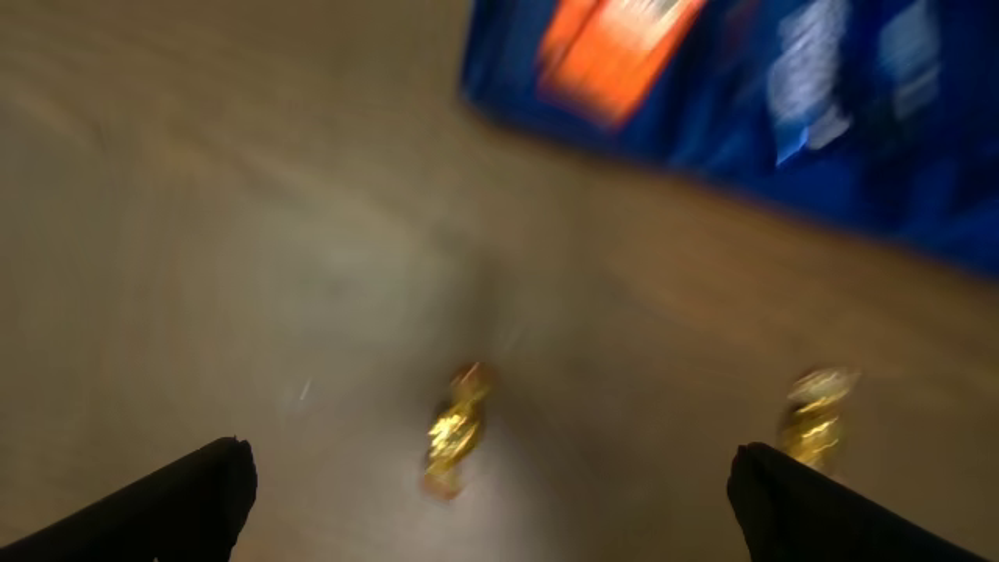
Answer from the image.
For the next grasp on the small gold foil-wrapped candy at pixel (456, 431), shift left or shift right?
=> left
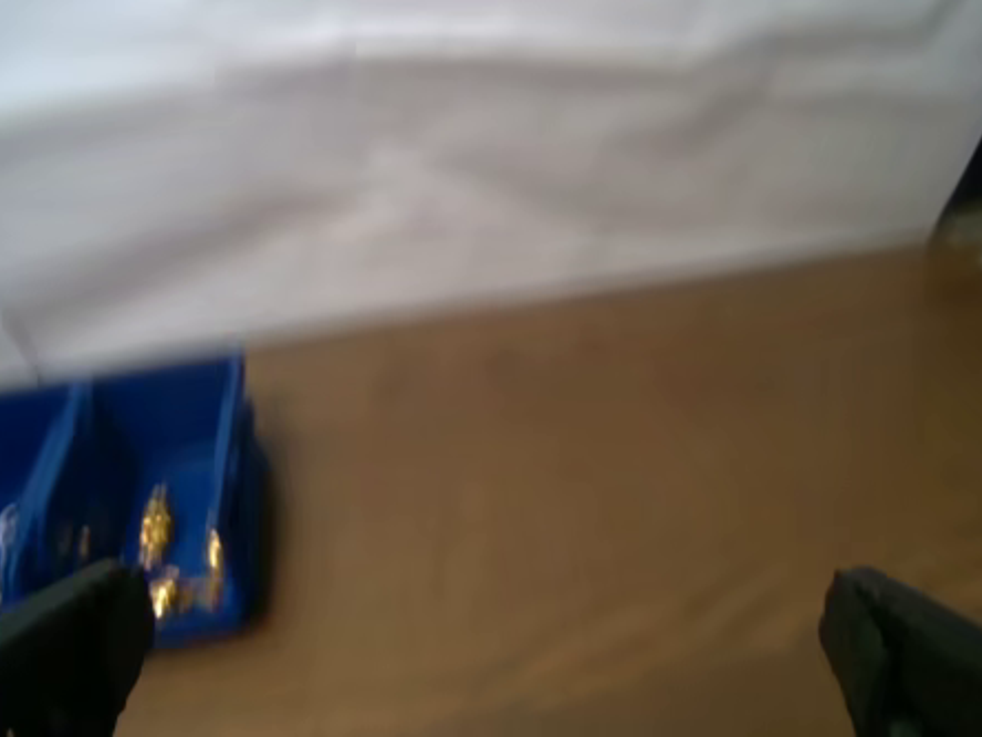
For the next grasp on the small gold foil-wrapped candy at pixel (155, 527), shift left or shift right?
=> left
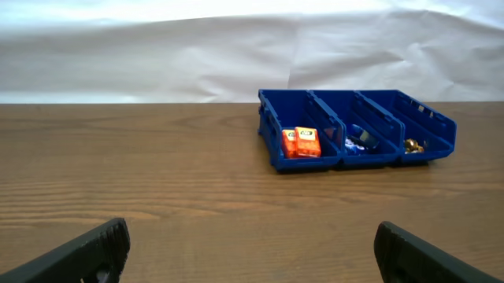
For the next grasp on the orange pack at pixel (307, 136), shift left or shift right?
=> right
